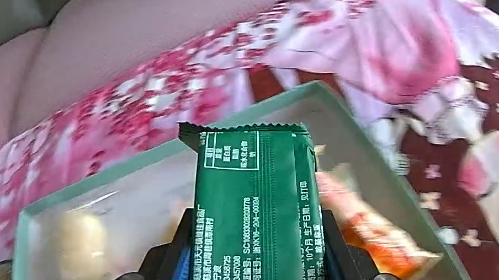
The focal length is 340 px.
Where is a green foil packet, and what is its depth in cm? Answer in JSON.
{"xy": [259, 241], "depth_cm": 9.5}
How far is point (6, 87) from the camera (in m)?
0.574
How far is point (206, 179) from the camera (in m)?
0.108
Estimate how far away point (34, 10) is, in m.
0.792
